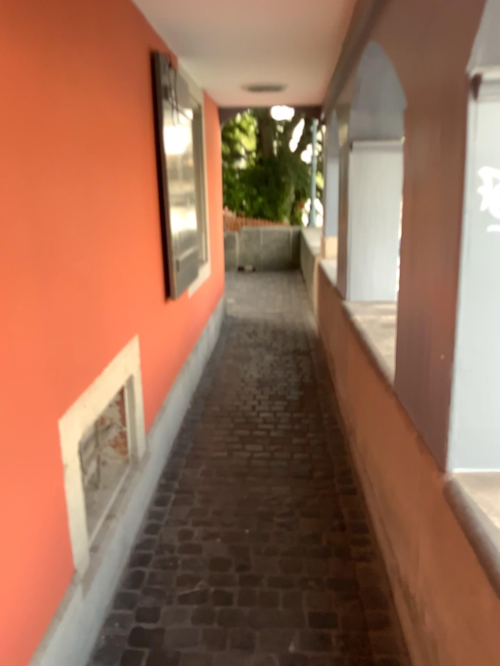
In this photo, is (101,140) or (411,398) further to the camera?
(101,140)

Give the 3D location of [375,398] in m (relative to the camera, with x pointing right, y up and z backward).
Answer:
(0.50, -0.27, -2.21)

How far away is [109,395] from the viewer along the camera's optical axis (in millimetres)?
2109

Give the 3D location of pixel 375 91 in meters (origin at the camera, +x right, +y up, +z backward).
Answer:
(0.66, 1.27, -2.92)

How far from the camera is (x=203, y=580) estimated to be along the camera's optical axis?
80.3 inches

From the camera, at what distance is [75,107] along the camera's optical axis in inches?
67.0

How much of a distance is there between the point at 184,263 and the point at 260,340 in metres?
1.73

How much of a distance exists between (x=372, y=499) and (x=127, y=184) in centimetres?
168

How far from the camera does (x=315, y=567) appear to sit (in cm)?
210

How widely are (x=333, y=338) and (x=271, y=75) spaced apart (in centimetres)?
198

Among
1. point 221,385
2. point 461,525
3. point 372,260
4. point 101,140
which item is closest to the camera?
point 461,525

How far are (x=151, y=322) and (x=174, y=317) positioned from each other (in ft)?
1.93

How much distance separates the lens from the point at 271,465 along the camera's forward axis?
286 centimetres

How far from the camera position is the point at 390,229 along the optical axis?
3158mm

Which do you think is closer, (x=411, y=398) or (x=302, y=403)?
(x=411, y=398)

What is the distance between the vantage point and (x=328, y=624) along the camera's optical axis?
1829mm

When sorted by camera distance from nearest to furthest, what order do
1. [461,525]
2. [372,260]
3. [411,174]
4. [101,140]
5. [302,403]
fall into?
1. [461,525]
2. [411,174]
3. [101,140]
4. [372,260]
5. [302,403]

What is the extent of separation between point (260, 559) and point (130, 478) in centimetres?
66

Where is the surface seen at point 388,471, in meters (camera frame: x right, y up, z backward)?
(0.49, -0.50, -1.98)

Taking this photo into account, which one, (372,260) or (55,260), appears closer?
(55,260)

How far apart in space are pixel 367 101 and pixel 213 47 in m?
0.94

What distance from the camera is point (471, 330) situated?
1283mm

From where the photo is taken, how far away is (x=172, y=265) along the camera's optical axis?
123 inches
